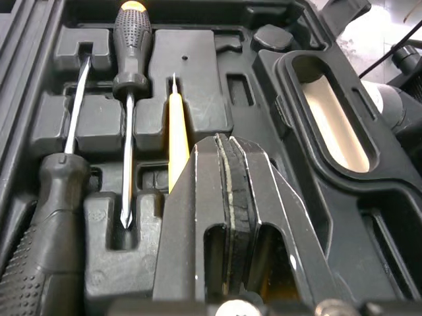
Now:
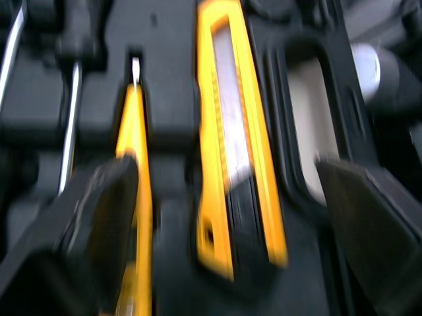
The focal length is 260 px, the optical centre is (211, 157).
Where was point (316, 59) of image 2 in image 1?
[322, 76]
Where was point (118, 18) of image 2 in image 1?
[160, 57]
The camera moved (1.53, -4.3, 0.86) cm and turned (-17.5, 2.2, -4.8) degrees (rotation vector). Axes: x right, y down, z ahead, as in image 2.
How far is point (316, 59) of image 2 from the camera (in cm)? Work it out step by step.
Same point in image 1: (322, 76)
Lens distortion: small
Corrected for the turn = (322, 76) rotated by (17.5, -2.2, 4.8) degrees = (337, -10)
Parallax in y = -10 - 59 = -69 px
Pixels from centre = -10 - 157 = -167 px
Depth = (focal length · move down - pixels from centre · move ahead) / parallax = (260 · (-4.3) - (-167) · 0.86) / (-69) = (-1118 - (-143.62)) / (-69) = -974.38 / (-69) = 14.1 cm
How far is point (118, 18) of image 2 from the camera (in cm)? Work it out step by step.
Same point in image 1: (160, 57)
Lens distortion: small
Corrected for the turn = (160, 57) rotated by (17.5, -2.2, 4.8) degrees = (152, -57)
Parallax in y = -57 - 18 = -75 px
Pixels from centre = -57 - 157 = -214 px
Depth = (focal length · move down - pixels from centre · move ahead) / parallax = (260 · (-4.3) - (-214) · 0.86) / (-75) = (-1118 - (-184.04)) / (-75) = -933.96 / (-75) = 12.5 cm
